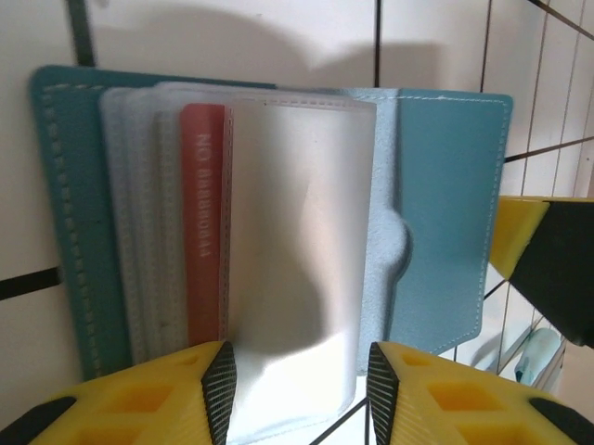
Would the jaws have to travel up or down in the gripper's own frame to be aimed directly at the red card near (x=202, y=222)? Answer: Up.
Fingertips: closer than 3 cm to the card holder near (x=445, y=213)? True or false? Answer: False.
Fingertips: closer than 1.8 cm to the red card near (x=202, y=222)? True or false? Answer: False.
